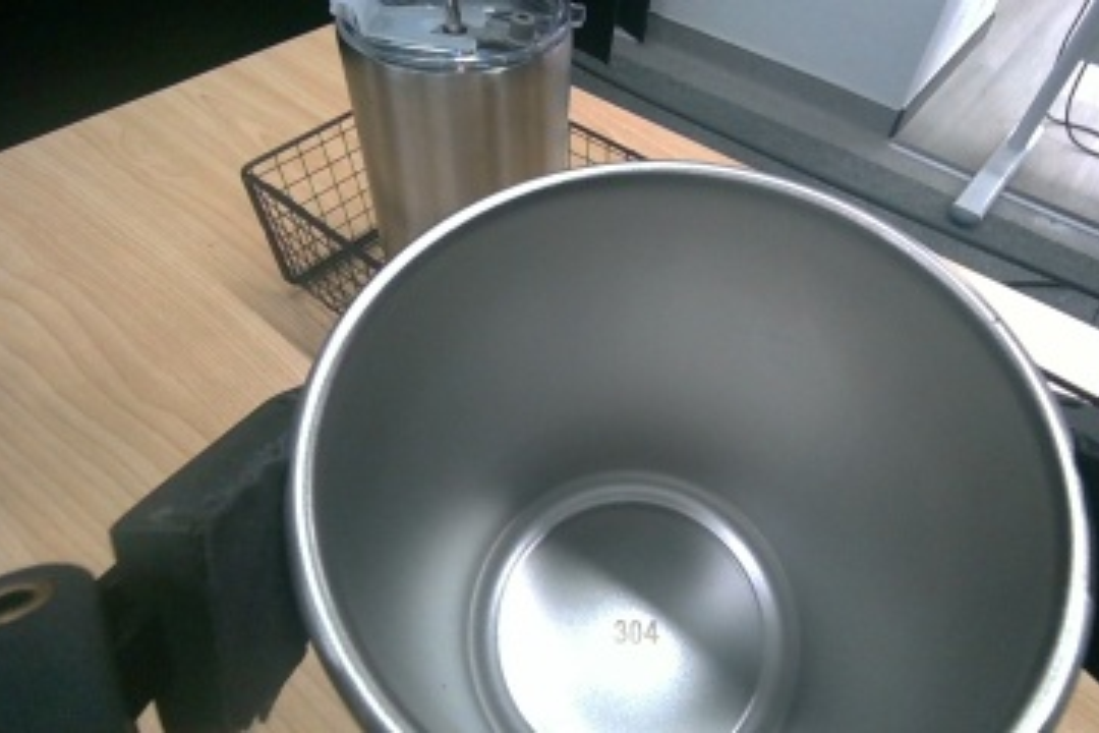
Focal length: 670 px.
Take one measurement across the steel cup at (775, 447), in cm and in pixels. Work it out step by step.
Actual size ~ 8.0 cm
Opposite edges: (294, 447), (1069, 447)
Size in pixels = 1069 - 294 = 775 px
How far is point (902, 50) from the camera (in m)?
1.575
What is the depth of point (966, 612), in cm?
7.7
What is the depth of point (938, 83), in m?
1.845
